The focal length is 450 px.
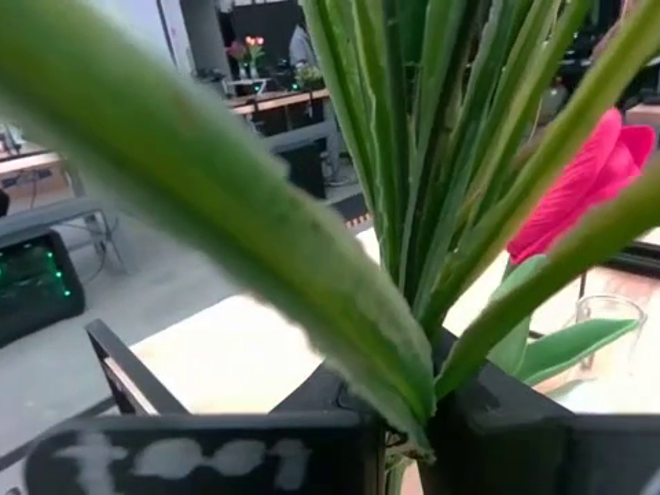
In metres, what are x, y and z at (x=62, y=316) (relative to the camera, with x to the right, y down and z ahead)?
(-1.439, 0.375, 2.468)

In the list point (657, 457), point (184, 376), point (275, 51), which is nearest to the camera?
point (657, 457)

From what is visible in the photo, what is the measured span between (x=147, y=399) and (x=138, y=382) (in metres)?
0.017

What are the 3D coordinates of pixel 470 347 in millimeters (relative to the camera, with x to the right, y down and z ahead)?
(23, 17, 73)

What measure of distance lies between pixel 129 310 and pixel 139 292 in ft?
0.634

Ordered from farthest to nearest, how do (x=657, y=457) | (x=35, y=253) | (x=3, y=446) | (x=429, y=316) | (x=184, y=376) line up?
(x=35, y=253), (x=3, y=446), (x=184, y=376), (x=429, y=316), (x=657, y=457)

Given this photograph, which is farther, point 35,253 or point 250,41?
point 250,41

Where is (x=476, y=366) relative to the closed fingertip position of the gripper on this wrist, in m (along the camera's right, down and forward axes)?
(0.007, -0.001, -0.037)

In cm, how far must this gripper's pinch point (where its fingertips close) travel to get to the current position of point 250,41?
398.6

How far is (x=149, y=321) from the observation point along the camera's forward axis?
7.507 feet

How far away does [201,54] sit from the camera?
369.9cm

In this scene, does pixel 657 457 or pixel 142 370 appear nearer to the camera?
pixel 657 457

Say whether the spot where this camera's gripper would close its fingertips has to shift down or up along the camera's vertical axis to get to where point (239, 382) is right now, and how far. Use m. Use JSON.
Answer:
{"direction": "down", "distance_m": 0.068}

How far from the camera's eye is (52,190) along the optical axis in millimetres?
2890

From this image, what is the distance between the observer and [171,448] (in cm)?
3.6

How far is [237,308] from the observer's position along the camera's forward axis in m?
0.380

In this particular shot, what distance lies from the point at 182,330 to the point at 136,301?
2.347 metres

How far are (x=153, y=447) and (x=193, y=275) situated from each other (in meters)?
2.778

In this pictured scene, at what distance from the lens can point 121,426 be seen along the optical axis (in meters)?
0.036

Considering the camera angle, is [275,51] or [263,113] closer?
[263,113]

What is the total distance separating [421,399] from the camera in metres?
0.073

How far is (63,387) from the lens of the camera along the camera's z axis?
6.370 ft

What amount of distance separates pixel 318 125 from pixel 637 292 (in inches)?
132.98

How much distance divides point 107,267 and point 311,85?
2025 millimetres

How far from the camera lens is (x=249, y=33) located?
3.707 m

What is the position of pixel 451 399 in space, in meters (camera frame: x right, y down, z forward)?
(0.018, 0.023, 0.065)

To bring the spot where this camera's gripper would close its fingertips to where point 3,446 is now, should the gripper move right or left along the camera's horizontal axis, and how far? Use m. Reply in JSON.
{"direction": "left", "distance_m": 1.203}
